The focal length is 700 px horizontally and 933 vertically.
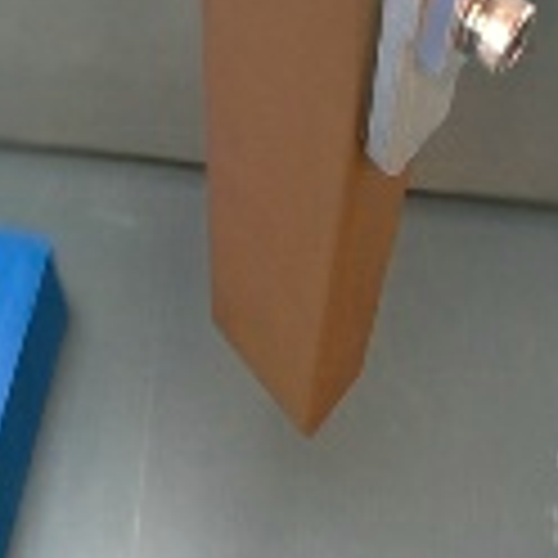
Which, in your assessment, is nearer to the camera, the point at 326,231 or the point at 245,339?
the point at 326,231

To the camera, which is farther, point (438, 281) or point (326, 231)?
point (438, 281)

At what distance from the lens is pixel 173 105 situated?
375mm

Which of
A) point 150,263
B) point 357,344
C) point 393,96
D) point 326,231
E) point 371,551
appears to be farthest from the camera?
point 150,263

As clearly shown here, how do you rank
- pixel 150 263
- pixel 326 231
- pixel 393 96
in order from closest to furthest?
pixel 393 96 < pixel 326 231 < pixel 150 263

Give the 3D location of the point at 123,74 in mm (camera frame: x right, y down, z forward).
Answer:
(-83, -83, 370)

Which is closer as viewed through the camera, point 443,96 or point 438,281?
point 443,96

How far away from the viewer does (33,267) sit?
12.18 inches

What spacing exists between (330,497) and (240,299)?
14.5 cm

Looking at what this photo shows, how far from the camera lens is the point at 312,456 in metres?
0.342

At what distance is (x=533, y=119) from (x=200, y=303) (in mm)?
194

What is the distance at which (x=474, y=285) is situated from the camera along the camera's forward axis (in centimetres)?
37.9

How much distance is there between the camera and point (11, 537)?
1.042 feet

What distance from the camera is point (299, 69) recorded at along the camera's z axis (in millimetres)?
133

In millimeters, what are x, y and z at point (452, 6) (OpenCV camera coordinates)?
(27, -32, 105)

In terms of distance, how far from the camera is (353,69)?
0.398 feet

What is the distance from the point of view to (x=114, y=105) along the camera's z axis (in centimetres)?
37.5

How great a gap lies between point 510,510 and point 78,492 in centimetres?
19.9

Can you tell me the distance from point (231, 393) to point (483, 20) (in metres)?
0.260

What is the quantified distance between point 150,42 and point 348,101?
261 mm

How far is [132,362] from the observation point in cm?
35.1

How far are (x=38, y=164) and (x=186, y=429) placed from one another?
143 millimetres

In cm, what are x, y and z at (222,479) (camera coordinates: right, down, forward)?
(-2.6, 6.8, 33.5)
